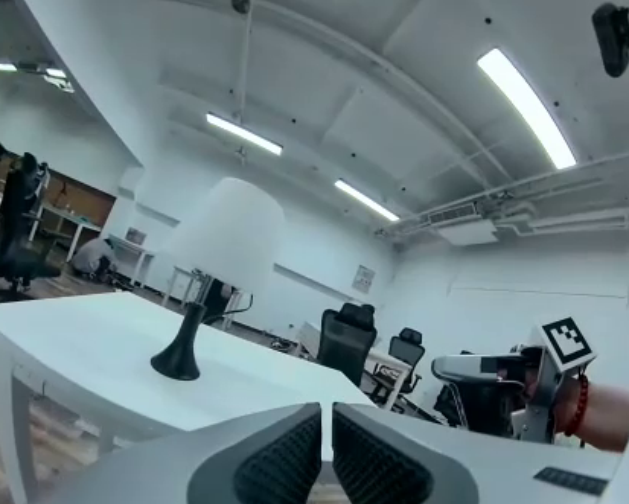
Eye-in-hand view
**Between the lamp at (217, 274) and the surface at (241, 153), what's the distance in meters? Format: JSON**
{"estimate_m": 4.26}

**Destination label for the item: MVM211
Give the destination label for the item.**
The destination label is MVM211.

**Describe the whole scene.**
This is a wide-angle, tilted view of a white-walled room with bright strip lights on the ceiling. A lamp stands on a white table, with black office chairs behind it and a gripper's dark jaws at the bottom edge. On the right, a person's arm with a red bracelet is next to a device bearing a black-and-white square marker.

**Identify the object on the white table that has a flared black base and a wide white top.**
It is a table lamp with a white shade.

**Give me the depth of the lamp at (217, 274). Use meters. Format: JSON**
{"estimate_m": 0.35}

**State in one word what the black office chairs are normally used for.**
Sitting

